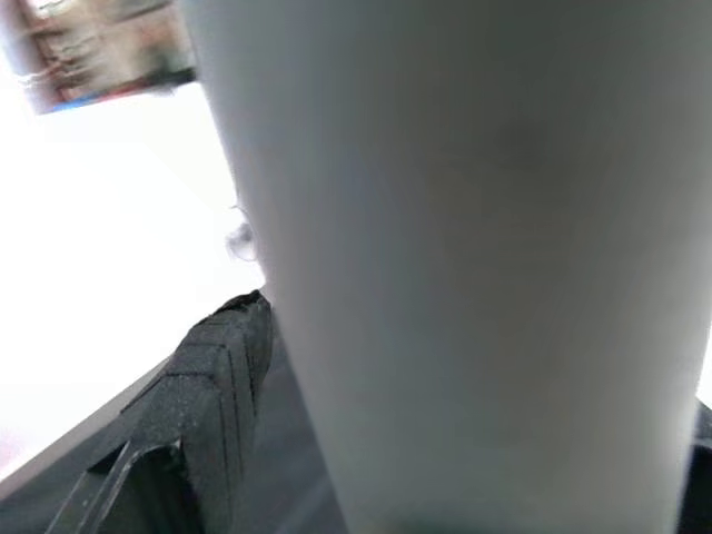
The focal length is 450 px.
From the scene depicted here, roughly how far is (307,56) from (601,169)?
0.090 feet

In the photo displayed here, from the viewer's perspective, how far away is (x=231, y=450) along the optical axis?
0.07m

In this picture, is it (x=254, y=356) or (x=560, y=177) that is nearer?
(x=560, y=177)

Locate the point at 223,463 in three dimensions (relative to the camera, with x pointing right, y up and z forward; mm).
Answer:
(-20, -30, 66)

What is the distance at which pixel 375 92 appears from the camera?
0.124 feet

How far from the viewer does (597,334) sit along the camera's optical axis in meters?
0.05

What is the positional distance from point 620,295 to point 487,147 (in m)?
0.02

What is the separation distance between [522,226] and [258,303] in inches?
2.37

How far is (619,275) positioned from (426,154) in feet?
0.07

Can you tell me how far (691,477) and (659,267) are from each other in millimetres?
33

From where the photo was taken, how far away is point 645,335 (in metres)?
0.05

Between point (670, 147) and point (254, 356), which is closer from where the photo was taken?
point (670, 147)

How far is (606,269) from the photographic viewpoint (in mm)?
43

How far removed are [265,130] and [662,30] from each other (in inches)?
1.40

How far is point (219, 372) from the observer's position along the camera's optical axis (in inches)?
2.68

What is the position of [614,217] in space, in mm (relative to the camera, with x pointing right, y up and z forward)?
(23, 4, 41)

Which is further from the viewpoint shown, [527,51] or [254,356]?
[254,356]

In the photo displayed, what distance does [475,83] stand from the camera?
36mm

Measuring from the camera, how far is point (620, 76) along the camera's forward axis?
3.7cm

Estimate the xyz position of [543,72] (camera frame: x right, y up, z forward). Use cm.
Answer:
(1.4, 1.5, 3.6)

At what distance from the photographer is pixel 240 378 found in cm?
7.4
